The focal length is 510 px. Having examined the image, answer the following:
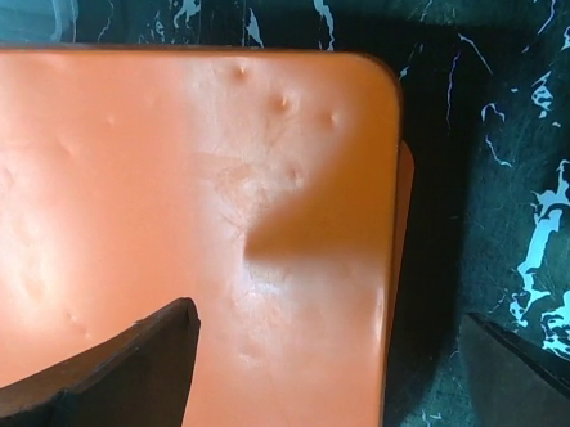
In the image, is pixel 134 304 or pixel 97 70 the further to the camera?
pixel 134 304

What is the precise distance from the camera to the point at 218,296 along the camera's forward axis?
0.18 meters

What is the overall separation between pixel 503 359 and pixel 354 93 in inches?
3.16

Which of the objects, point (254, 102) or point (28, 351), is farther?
point (28, 351)

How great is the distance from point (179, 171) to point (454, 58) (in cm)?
10.1

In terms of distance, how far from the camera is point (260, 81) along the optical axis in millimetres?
149

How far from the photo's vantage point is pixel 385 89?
0.450 feet

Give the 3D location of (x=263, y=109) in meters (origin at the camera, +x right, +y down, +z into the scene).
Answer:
(-0.006, -0.030, 0.150)

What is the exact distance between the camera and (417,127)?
0.19m

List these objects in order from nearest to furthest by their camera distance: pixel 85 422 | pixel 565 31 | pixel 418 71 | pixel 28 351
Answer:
pixel 85 422
pixel 565 31
pixel 418 71
pixel 28 351

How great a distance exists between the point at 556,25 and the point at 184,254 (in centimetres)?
13.9

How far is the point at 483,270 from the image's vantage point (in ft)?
0.62

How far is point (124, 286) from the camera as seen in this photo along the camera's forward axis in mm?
193

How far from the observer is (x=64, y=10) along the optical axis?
1.037 feet

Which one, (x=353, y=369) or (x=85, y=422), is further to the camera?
(x=353, y=369)

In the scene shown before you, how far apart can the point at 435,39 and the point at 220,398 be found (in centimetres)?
15.4

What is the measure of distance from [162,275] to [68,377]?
0.301ft

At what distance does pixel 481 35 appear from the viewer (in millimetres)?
165

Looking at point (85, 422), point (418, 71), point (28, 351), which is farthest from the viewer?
point (28, 351)

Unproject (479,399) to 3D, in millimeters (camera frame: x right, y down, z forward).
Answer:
(50, 48, 122)

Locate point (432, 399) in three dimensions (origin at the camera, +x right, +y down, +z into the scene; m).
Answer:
(0.070, 0.088, 0.229)

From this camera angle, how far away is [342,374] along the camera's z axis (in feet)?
0.54

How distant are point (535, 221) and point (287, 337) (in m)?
0.10
